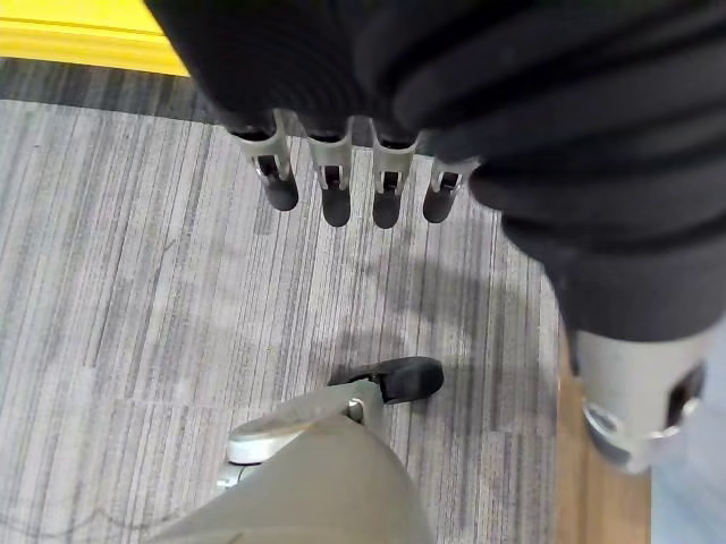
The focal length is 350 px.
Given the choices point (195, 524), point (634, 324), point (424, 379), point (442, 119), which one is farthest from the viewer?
point (424, 379)

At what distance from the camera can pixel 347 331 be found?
58.4cm

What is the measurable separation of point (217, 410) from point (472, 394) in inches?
15.98

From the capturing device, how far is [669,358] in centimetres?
9.5

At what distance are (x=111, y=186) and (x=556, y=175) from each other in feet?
2.39

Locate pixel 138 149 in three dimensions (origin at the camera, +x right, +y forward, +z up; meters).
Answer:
(-0.398, 0.610, 0.248)

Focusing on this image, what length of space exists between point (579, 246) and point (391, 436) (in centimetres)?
54.4

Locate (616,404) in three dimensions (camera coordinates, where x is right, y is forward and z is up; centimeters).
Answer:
(8.1, 11.8, -3.7)

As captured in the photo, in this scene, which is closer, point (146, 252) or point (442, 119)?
point (442, 119)

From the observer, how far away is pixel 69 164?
1.983 feet

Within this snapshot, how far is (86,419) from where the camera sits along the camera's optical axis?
21.70 inches

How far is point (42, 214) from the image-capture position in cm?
59.3

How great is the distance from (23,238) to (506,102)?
803 mm

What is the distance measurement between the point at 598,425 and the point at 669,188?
10.5cm

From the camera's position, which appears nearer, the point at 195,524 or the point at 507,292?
the point at 195,524

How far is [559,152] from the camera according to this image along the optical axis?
0.07 m

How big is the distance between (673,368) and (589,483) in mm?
564

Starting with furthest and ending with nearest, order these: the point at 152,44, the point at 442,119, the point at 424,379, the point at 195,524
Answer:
1. the point at 424,379
2. the point at 152,44
3. the point at 195,524
4. the point at 442,119

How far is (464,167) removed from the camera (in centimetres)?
17.4

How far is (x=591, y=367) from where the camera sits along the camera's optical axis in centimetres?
11.1

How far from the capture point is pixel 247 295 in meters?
0.58

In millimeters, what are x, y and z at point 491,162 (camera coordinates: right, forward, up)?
(22, 66, 24)
